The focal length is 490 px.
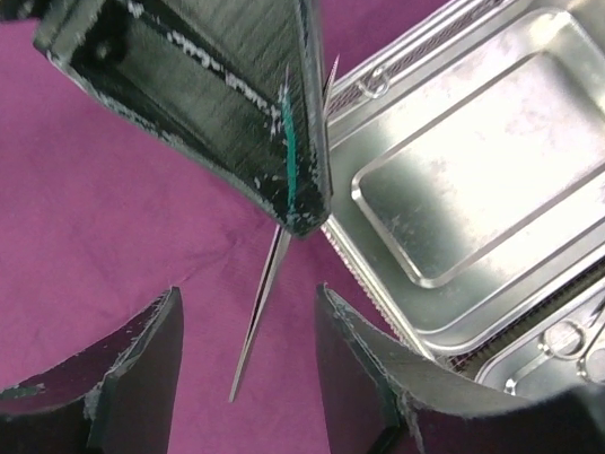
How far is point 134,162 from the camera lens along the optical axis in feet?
1.12

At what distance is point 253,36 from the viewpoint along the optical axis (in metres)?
0.12

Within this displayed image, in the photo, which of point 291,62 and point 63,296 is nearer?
point 291,62

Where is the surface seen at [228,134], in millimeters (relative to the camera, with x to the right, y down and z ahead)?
(-20, -25, 131)

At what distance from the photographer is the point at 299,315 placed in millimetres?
332

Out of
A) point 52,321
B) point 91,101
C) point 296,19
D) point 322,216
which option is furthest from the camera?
point 91,101

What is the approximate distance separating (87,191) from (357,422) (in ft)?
1.00

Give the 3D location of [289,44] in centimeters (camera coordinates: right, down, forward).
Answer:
(-0.4, -4.4, 12.0)

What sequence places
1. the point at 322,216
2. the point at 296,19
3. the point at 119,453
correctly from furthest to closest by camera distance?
the point at 322,216 > the point at 296,19 > the point at 119,453

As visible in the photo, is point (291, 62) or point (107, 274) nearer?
point (291, 62)

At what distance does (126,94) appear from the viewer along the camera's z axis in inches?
4.78

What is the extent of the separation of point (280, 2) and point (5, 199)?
11.88 inches

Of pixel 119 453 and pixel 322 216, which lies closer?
pixel 119 453

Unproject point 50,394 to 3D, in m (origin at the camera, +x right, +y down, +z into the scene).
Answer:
(-0.037, 0.025, 0.067)

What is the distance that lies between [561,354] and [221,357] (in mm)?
223

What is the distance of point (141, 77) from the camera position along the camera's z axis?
0.13 m

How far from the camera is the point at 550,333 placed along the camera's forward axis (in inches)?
13.11

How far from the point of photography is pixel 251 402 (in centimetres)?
32.2

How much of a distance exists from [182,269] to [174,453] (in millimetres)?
124

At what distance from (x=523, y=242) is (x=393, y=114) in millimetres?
122

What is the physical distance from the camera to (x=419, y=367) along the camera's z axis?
0.295 feet

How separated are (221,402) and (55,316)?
13.0cm

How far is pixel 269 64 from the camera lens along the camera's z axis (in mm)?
122
